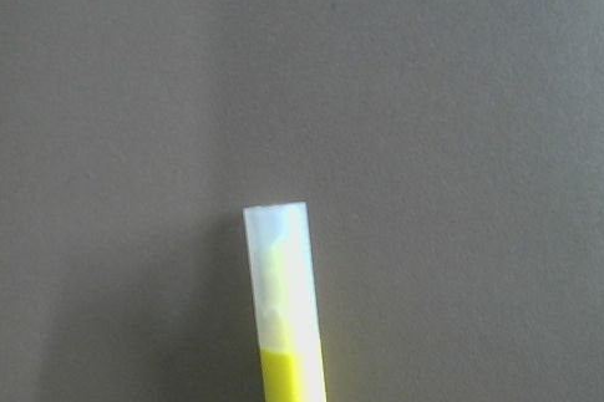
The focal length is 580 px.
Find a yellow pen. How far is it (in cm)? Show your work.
Position in the image: (278, 239)
Opposite edges: (263, 372), (322, 365)
Apparent span = sqrt((322 - 263)**2 + (372 - 365)**2) = 59 px
Physical span ~ 1.5 cm
Distance from the camera = focal length * physical span / apparent span = 580 * 1.5 / 59 = 14.7 cm
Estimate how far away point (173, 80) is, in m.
0.148
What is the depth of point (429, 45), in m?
0.149
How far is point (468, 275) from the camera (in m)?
0.154
